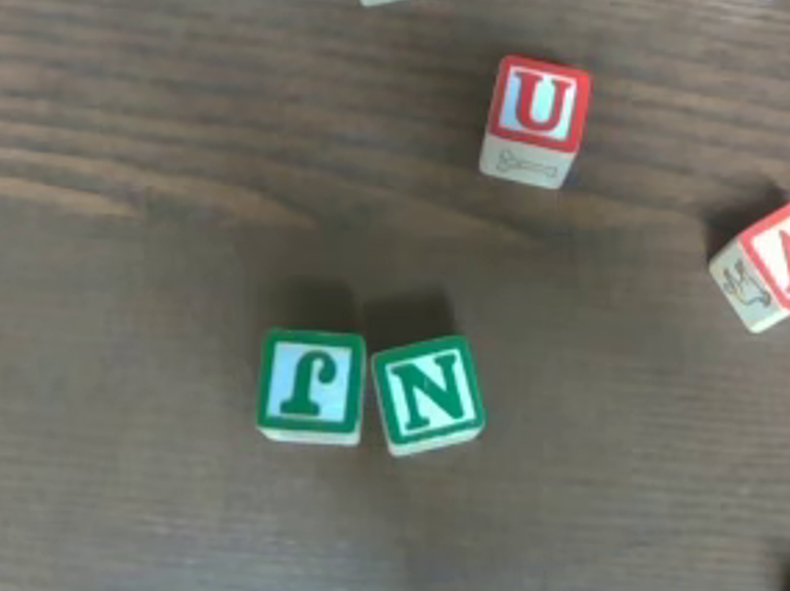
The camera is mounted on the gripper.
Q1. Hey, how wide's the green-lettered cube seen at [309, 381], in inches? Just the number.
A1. 1

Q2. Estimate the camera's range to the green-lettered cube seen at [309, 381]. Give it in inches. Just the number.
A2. 11

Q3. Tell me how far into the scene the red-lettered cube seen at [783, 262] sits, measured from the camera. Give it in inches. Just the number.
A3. 11

